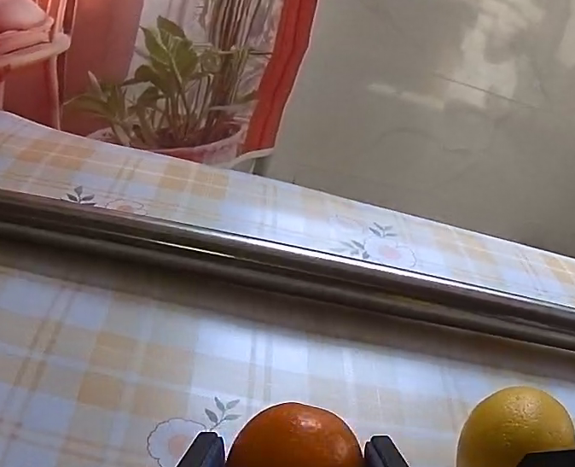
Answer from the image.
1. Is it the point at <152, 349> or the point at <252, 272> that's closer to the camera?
The point at <152, 349>
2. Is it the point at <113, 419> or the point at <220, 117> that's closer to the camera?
The point at <113, 419>
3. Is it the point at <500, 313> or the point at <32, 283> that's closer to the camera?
The point at <32, 283>
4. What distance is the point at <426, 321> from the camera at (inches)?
14.6 in
